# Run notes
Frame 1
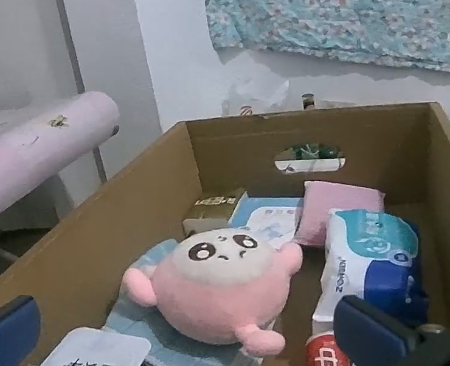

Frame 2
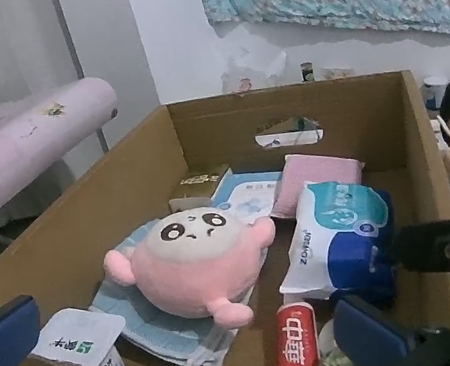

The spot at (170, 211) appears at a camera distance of 49.3 centimeters.
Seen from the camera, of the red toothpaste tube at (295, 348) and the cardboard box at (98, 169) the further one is the cardboard box.
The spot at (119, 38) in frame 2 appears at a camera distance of 141.8 centimeters.
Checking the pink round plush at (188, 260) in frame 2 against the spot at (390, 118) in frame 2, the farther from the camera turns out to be the spot at (390, 118) in frame 2.
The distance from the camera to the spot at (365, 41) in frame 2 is 168.9 centimeters.
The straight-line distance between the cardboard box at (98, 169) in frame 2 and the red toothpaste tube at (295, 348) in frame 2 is 22.9 centimeters.
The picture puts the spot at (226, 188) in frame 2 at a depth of 48.5 centimeters.
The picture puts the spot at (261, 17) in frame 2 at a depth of 177.6 centimeters.
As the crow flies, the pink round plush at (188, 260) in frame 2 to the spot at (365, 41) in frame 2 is 163.3 centimeters.
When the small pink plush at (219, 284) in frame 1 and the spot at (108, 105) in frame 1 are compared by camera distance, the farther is the spot at (108, 105) in frame 1.
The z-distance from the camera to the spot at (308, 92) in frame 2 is 46.8 centimeters.
